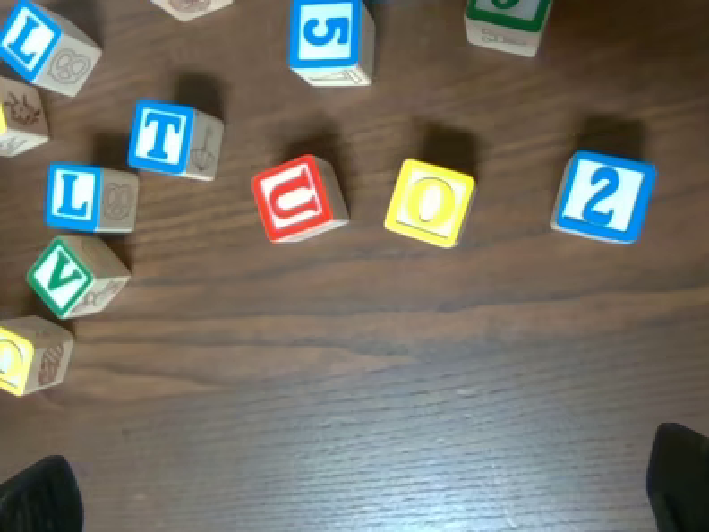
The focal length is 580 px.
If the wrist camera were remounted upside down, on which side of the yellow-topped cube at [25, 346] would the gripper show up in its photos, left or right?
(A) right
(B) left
B
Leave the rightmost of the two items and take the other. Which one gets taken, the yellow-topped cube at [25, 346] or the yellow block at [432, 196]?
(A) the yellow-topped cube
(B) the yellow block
A
